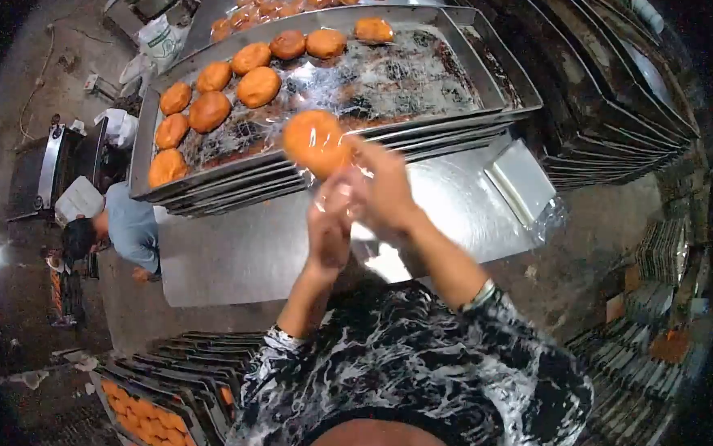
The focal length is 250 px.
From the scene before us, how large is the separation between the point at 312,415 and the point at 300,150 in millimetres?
301

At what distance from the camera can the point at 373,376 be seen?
0.215 metres

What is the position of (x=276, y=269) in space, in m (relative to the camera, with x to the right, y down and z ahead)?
(-0.213, 0.122, 0.631)

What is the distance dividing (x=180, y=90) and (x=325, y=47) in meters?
0.370

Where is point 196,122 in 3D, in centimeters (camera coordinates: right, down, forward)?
(-32.7, -21.0, 40.4)

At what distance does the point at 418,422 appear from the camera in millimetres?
142

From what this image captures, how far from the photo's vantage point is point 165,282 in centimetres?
63.8

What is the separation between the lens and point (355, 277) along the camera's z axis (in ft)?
1.914

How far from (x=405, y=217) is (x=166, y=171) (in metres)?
0.476

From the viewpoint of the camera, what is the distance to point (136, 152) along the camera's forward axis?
1.312ft

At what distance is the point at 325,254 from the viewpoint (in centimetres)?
30.7

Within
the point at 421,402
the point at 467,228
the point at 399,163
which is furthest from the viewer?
the point at 467,228

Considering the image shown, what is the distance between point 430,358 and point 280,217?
1.698 ft

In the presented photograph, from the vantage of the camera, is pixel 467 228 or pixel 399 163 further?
pixel 467 228

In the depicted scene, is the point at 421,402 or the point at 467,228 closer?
the point at 421,402

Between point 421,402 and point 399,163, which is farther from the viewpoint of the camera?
point 399,163

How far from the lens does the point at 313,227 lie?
0.307 m

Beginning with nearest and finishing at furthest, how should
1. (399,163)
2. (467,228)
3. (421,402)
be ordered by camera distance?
(421,402) < (399,163) < (467,228)

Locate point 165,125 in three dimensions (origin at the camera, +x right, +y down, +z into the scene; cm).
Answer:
(-43.4, -22.8, 41.4)

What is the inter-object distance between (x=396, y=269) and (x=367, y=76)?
19.30 inches

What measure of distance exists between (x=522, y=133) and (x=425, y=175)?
32.9 centimetres

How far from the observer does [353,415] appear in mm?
170

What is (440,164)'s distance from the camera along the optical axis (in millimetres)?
620
